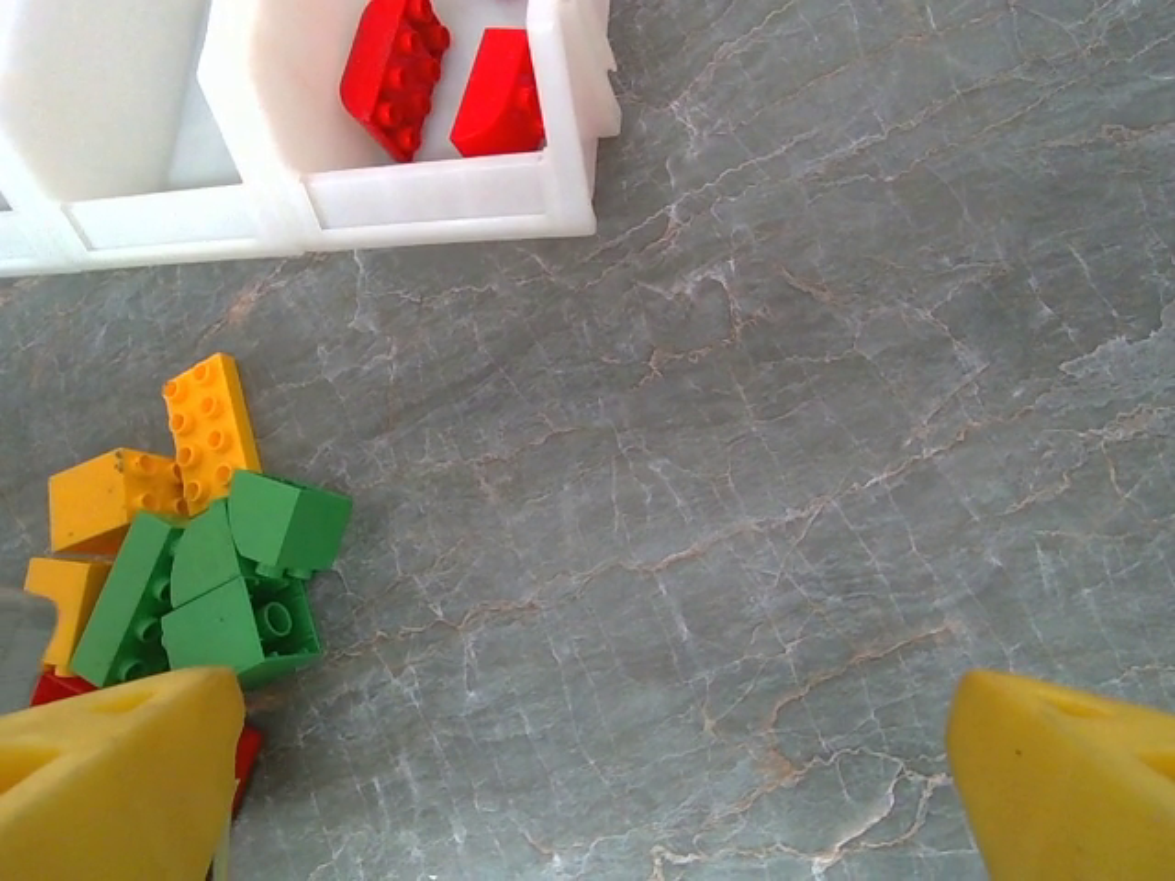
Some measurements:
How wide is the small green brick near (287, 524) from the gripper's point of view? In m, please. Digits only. 0.040
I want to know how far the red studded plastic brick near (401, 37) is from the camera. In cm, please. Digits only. 28.2
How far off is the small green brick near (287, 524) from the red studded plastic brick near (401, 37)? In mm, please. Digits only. 194
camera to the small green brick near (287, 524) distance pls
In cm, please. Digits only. 25.1
